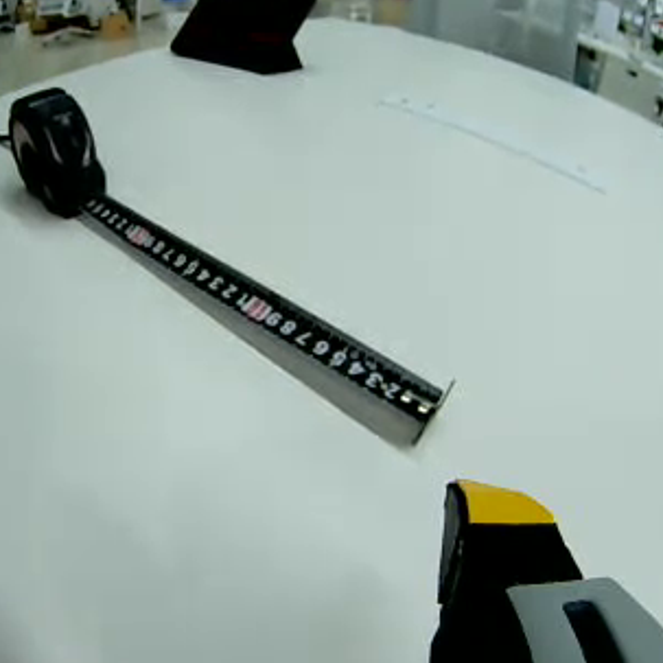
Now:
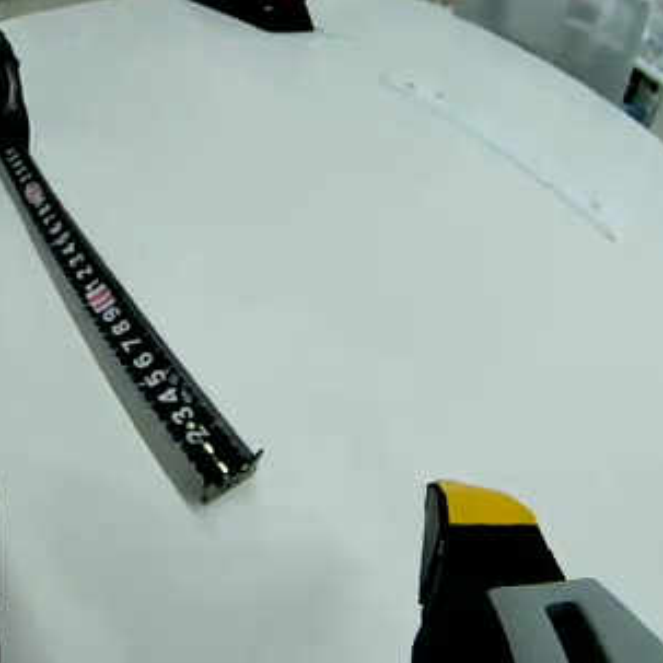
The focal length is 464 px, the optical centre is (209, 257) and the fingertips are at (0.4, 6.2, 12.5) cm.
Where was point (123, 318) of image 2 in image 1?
[289, 320]
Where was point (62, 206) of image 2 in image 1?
[179, 239]
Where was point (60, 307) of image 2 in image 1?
[216, 327]
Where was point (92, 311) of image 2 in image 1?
[255, 321]
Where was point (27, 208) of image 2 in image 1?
[138, 250]
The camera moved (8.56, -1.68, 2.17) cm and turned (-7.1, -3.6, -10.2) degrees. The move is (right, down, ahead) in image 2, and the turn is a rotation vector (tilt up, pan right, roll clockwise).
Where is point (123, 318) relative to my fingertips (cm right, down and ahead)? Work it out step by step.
Same point in image 1: (289, 320)
Lens distortion: small
Without the rotation = (289, 320) rotated by (7.1, 3.6, 10.2) degrees = (311, 279)
Parallax in x = 311 - 123 = 188 px
Pixels from centre = 311 - 209 = 102 px
Depth = (focal length × move right - pixels from centre × move ahead) / parallax = (464 × 8.56 - 102 × 2.17) / 188 = (3971.84 - 221.34) / 188 = 3750.5 / 188 = 19.9 cm
Right of the camera = (x - centre x) × depth / focal length = (123 - 209) × 19.9 / 464 = -3.7 cm
Down from the camera = (y - centre y) × depth / focal length = (318 - 257) × 19.9 / 464 = 2.6 cm
From the fingertips = (right, down, depth) - fingertips = (-3.7, 2.6, 19.9) - (0.4, 6.2, 12.5) = (-4.1, -3.6, 7.4) cm
If I closed now, would that point be between the fingertips? no
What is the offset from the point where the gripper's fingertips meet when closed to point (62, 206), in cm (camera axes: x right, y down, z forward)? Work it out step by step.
Same point in image 1: (179, 239)
Lens distortion: small
Without the rotation = (179, 239) rotated by (7.1, 3.6, 10.2) degrees = (217, 179)
Parallax in x = 217 - 62 = 155 px
Pixels from centre = 217 - 209 = 8 px
Depth = (focal length × move right - pixels from centre × move ahead) / parallax = (464 × 8.56 - 8 × 2.17) / 155 = (3971.84 - 17.36) / 155 = 3954.48 / 155 = 25.5 cm
Right of the camera ≈ -8.4 cm
Down from the camera ≈ -2.9 cm
From the fingertips = (right, down, depth) - fingertips = (-8.4, -2.9, 25.5) - (0.4, 6.2, 12.5) = (-8.8, -9.1, 13.0) cm
If I closed now, would that point be between the fingertips? no
